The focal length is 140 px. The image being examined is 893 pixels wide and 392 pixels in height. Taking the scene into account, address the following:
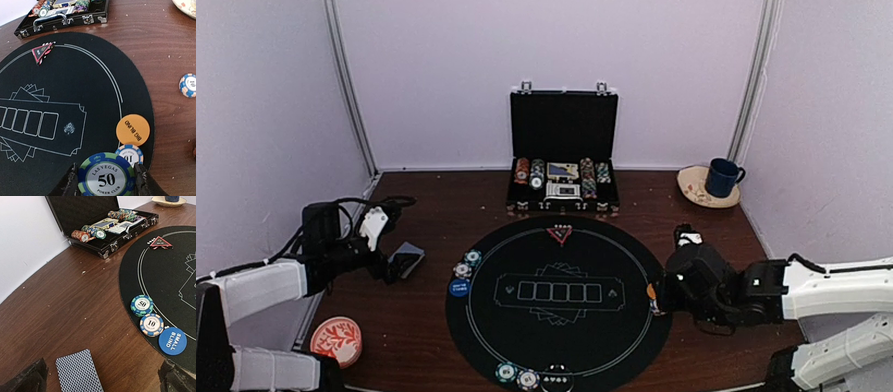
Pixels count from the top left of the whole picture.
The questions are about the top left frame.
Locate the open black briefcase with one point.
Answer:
(62, 14)

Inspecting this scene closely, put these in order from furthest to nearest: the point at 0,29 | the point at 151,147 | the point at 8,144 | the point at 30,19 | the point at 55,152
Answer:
the point at 0,29 > the point at 30,19 > the point at 8,144 > the point at 55,152 > the point at 151,147

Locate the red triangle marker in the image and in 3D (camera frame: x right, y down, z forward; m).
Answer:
(43, 51), at (-0.131, -0.109, 0.299)

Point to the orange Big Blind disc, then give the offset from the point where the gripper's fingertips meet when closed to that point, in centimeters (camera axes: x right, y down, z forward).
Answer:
(133, 129), offset (4.4, -0.9, 9.9)

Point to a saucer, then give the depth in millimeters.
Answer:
(188, 9), 277 millimeters

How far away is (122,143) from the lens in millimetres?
187

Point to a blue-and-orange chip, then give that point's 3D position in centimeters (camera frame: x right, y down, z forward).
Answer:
(190,84), at (15.2, -2.1, 19.1)

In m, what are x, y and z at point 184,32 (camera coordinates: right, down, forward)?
(0.204, -0.156, 0.257)

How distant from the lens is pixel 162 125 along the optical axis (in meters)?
0.190

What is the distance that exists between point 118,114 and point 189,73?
0.155 m

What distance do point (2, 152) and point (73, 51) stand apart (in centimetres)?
26.4

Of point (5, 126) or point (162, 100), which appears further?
point (5, 126)

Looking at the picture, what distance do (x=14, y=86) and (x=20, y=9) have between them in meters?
0.448

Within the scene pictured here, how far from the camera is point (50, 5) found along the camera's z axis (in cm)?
38.5

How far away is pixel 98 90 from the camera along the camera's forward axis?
0.235m

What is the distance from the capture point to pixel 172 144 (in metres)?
0.175

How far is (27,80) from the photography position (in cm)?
28.5

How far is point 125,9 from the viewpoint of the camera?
332 millimetres

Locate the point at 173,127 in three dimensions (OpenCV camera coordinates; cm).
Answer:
(11.3, 4.4, 18.5)

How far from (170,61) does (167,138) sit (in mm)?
144

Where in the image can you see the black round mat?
(74, 102)

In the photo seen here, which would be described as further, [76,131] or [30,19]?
[30,19]

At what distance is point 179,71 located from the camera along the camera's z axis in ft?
0.722
